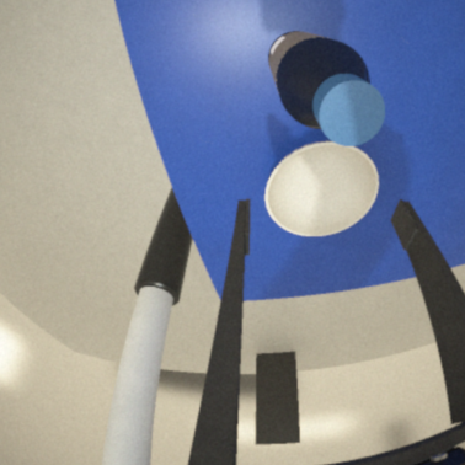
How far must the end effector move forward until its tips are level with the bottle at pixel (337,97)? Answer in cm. 0.5 cm
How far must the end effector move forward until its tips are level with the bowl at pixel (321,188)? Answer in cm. 15.1 cm
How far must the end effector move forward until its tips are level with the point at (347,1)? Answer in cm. 16.4 cm
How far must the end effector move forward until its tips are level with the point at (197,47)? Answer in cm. 16.1 cm
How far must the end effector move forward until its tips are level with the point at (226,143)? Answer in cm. 15.7 cm
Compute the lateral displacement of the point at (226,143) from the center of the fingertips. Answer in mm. Left 67 mm
